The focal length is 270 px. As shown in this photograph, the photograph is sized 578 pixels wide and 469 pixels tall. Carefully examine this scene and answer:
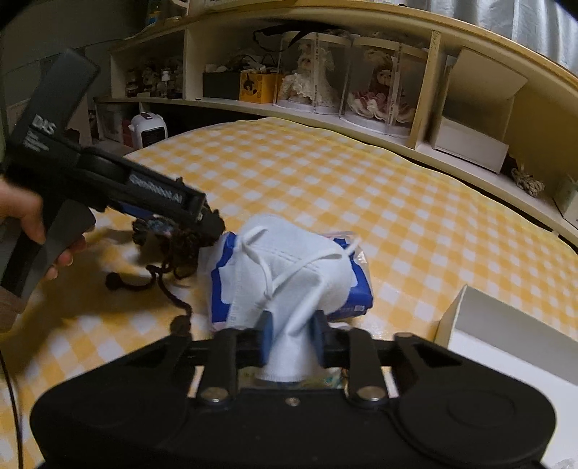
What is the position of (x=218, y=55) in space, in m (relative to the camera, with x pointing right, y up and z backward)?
(-0.253, 0.643, -0.689)

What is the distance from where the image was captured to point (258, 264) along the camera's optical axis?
0.491 ft

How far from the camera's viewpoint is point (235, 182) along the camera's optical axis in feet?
1.126

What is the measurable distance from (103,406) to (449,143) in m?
0.623

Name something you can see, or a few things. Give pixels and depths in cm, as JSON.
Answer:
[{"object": "open white box", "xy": [506, 335], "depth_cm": 18.2}, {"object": "pouch", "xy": [169, 235], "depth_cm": 22.1}, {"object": "shelf headboard", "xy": [361, 119], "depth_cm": 53.3}, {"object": "white face mask", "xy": [289, 267], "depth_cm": 14.2}]

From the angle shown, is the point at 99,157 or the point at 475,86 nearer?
the point at 99,157

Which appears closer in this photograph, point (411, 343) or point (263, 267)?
point (411, 343)

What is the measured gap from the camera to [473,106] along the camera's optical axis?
0.471 m

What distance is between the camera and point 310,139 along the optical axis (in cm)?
47.6

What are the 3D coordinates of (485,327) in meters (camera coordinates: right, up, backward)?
(0.172, -0.070, -0.192)

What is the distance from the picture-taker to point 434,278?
25.3 cm

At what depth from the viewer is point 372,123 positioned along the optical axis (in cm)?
52.0

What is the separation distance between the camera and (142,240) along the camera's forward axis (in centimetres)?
22.8

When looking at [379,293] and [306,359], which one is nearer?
[306,359]

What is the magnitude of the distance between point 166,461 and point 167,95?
102.7 centimetres

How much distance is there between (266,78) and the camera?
23.88 inches

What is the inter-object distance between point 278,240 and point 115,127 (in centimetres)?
148.1

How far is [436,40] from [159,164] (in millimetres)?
514
